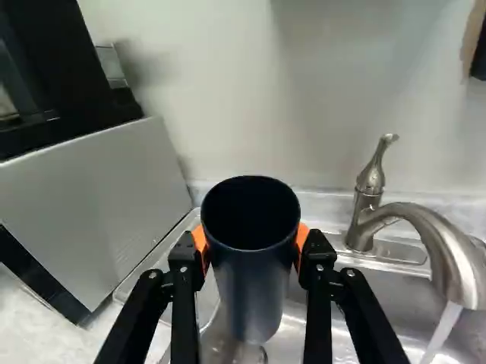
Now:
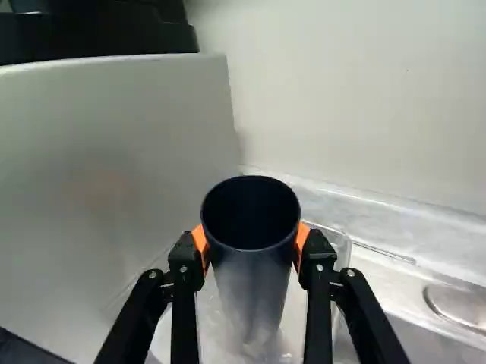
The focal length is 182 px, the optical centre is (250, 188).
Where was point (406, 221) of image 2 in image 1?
hidden
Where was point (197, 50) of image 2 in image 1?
[143, 115]
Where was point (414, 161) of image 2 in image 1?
[281, 163]
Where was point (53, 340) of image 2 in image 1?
[73, 285]
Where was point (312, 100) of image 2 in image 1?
[221, 135]
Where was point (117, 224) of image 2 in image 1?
[105, 219]
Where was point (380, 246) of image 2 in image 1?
hidden
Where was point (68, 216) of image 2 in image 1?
[80, 214]
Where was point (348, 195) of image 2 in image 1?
hidden
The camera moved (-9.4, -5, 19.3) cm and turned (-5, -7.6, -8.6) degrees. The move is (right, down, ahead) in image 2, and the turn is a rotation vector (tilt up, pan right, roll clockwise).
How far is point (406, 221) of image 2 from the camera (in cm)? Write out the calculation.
In image 1: hidden, so can't triangulate
Depth by eye ~ 30.8 cm
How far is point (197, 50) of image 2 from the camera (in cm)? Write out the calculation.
In image 1: (143, 115)
Lens distortion: small
Corrected for the turn = (143, 115) rotated by (5, 7.6, 8.6) degrees = (182, 88)
Shift in y = 88 - 50 = 38 px
Pixels from centre = 88 - 188 = -100 px
Depth = (focal length * move down - pixels from centre * move ahead) / shift = (182 * (-5) - (-100) * 19.3) / 38 = (-910 - (-1930)) / 38 = 1020 / 38 = 26.8 cm
